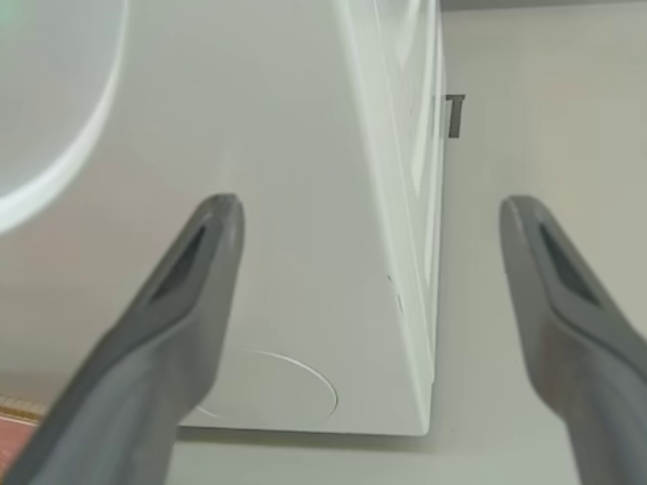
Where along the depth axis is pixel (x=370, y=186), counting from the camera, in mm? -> 278
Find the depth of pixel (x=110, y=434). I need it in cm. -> 6.8
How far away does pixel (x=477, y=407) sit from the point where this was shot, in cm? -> 47.7
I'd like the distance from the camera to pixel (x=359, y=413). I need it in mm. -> 428
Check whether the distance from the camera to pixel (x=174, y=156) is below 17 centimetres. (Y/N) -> N
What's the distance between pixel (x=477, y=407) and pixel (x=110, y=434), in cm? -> 43.8
